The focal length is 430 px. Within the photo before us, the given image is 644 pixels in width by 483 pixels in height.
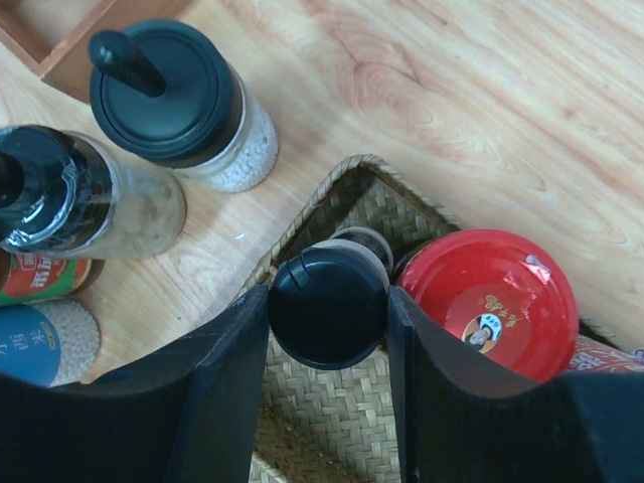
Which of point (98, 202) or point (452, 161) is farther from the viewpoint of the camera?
point (452, 161)

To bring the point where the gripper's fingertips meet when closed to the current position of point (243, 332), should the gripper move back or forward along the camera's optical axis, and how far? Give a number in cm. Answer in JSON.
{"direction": "back", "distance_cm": 4.1}

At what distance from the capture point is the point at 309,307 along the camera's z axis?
0.136 m

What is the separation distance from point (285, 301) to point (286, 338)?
0.012 metres

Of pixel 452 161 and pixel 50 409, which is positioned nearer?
pixel 50 409

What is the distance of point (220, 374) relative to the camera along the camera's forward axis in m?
0.090

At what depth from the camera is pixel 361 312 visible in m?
0.135

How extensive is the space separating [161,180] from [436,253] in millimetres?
187

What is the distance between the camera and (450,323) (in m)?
0.148

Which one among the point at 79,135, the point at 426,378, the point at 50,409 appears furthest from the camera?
the point at 79,135

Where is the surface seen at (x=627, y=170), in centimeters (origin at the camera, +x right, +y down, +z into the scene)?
(20.2, -4.7, 27.3)

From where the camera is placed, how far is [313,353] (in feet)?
0.455

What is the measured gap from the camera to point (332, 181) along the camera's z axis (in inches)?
8.89

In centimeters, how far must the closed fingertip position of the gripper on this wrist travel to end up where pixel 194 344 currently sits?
6.3

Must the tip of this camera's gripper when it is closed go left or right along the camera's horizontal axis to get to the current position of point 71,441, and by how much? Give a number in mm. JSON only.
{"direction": "left", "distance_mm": 30}

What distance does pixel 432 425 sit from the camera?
7.4 centimetres

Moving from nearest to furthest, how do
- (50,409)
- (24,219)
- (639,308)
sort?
(50,409) < (24,219) < (639,308)

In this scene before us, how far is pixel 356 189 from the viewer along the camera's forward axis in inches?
11.20

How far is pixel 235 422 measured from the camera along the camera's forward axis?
0.103 meters

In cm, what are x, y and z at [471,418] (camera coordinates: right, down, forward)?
(1.8, 2.1, 5.0)

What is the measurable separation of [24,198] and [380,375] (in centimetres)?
21.9

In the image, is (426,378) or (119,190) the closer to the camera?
(426,378)

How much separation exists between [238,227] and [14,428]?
0.258 metres

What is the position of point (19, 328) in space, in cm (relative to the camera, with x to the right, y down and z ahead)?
(-16.3, 4.7, 24.2)

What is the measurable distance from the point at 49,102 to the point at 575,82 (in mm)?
361

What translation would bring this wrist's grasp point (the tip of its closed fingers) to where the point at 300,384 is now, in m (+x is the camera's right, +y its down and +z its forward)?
(-0.017, 0.077, 0.140)

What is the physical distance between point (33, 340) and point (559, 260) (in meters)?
0.321
